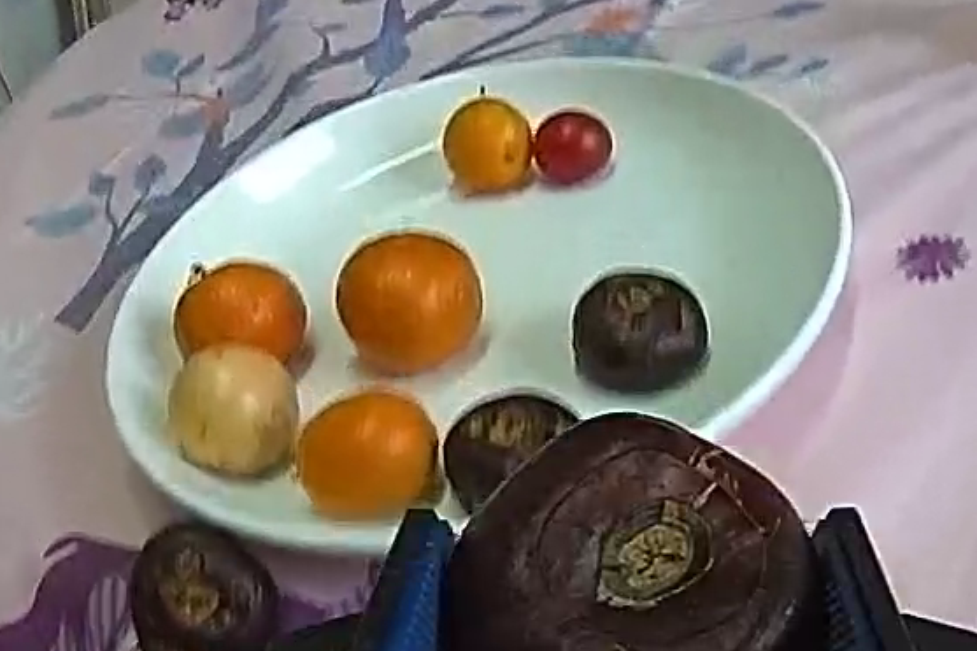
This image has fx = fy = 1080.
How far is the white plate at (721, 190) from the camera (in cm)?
36.0
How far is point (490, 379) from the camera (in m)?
0.348
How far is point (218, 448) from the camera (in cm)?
30.4
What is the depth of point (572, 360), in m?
0.351
